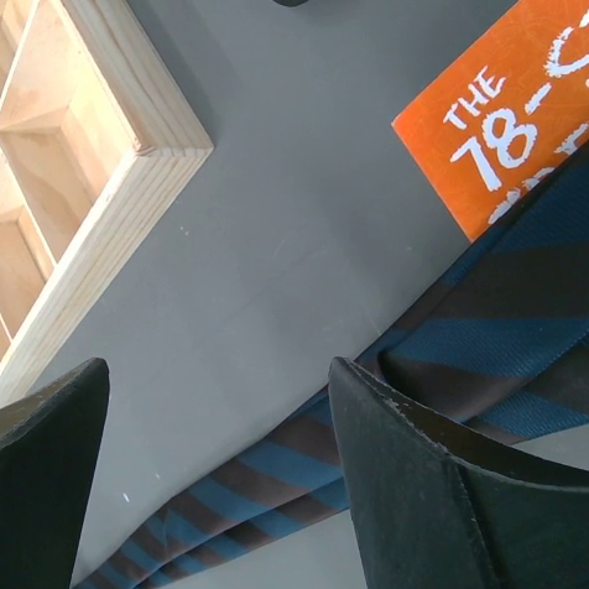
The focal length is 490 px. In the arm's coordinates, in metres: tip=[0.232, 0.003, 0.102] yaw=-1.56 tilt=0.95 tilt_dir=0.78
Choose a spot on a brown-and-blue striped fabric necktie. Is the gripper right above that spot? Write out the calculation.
Brown-and-blue striped fabric necktie: pixel (511, 345)
Where the gripper would land: (366, 311)
Error right in the picture ≈ 0.065 m
Error up in the picture ≈ 0.007 m (measured in the arm's xy plane; from this camera angle, the point appears below the landing spot)
Picture right, in the arm's axes = (cos(yaw), sin(yaw)) = (cos(-1.56), sin(-1.56)) = (0.011, -1.000)
Picture up, in the arm's axes = (-sin(yaw), cos(yaw)) = (1.000, 0.011)
Move = error right × picture right + error up × picture up = 0.065 × (0.011, -1.000) + 0.007 × (1.000, 0.011) = (0.008, -0.065) m
Target = tip + move = (0.232, 0.003) + (0.008, -0.065) = (0.240, -0.062) m
Length of the move = √(0.008² + (-0.065)²) = 0.065 m
Lined up (within 0.02 m)? 0.065 ≥ 0.02, so no
